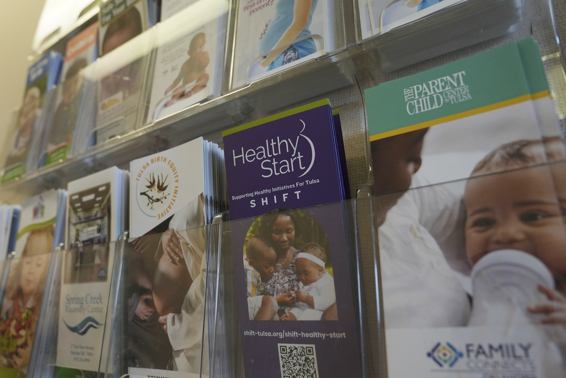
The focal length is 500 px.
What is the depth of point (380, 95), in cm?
36.4
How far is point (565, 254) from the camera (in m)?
0.29
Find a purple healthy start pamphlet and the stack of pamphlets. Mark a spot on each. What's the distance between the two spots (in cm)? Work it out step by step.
Purple healthy start pamphlet: at (283, 162), depth ≈ 40.6 cm
Stack of pamphlets: at (71, 99), depth ≈ 68.9 cm
Offset in the image plane ≈ 31.3 cm
Depth offset = 68.9 - 40.6 = 28.3 cm
Straight-line distance = √(offset in the image plane² + depth offset²) = √(31.3² + 28.3²) = 42.2 cm
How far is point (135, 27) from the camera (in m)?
0.64
